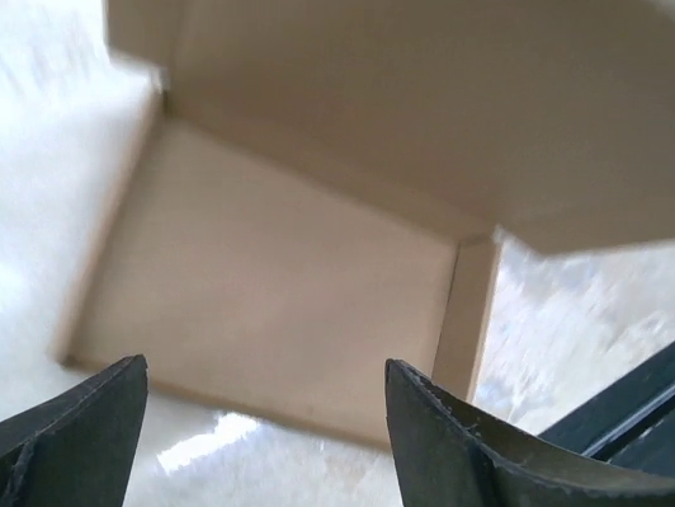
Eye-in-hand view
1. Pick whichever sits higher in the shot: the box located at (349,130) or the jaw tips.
the box located at (349,130)
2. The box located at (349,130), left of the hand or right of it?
right
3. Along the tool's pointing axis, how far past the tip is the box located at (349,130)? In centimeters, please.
11.7 cm
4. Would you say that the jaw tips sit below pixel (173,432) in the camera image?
no
